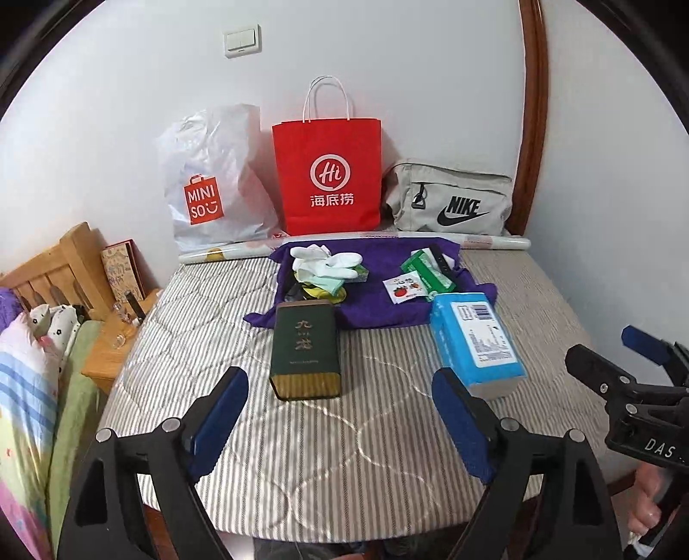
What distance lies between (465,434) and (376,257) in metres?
0.480

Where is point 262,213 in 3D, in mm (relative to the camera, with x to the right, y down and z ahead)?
(-174, -190, 553)

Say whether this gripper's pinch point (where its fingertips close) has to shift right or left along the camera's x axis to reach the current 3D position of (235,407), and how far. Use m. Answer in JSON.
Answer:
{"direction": "left", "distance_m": 0.042}

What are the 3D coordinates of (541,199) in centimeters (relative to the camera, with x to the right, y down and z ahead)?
(62.0, -30.8, 59.8)

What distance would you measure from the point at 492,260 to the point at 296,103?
60.1 cm

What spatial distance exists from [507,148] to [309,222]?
2.117 feet

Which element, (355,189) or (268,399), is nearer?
(268,399)

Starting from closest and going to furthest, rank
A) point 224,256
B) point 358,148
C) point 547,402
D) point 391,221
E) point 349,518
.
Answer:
point 349,518
point 547,402
point 358,148
point 224,256
point 391,221

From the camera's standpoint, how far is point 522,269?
0.524 meters

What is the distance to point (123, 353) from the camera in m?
0.562

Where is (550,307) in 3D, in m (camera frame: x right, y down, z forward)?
(0.439, 0.017, 0.427)

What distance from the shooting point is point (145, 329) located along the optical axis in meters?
0.405

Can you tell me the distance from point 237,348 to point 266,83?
1.947 ft

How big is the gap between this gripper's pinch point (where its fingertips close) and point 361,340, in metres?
0.263

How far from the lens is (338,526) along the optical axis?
198mm

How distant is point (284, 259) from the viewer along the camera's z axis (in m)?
0.491

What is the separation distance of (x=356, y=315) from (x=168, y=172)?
1.674ft

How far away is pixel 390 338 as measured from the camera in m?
0.391

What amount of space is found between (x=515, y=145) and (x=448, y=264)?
54.7 cm

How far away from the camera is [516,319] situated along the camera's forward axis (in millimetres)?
407

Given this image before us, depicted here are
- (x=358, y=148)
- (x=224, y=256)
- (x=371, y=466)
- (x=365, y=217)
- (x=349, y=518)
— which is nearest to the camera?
(x=349, y=518)

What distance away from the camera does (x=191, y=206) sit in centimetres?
48.0

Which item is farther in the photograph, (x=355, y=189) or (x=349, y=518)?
(x=355, y=189)

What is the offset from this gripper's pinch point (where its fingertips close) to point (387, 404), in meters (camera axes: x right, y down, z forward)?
(0.059, 0.096, 0.177)

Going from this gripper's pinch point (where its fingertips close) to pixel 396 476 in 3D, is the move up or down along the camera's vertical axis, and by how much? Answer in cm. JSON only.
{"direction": "down", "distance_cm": 15.9}

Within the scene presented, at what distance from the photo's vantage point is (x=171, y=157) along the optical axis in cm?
42.5
